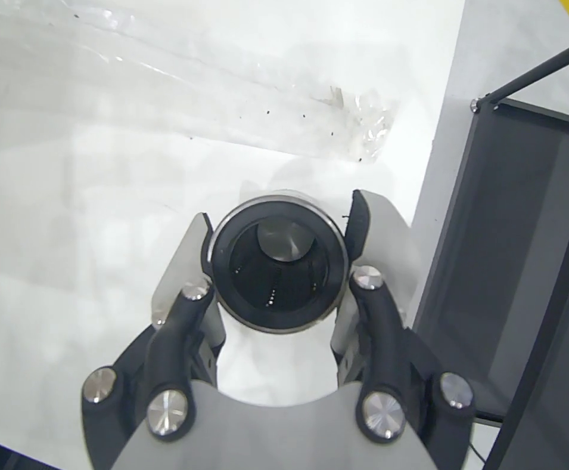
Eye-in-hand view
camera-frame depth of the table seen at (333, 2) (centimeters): 14
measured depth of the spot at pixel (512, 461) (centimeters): 38
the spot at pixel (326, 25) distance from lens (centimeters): 14
